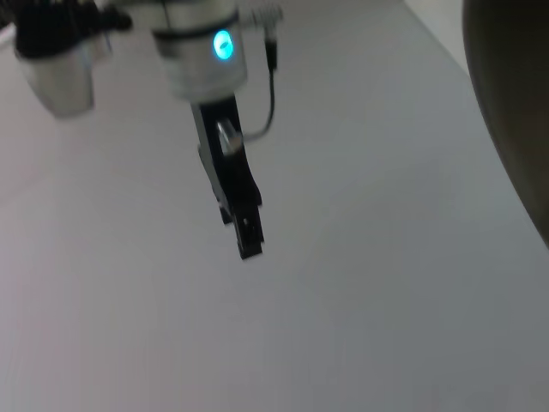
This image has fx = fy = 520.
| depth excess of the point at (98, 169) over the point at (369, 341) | 0.104 m. |
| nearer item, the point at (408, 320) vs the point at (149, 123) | The point at (408, 320). |
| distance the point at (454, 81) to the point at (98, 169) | 0.419 m. |
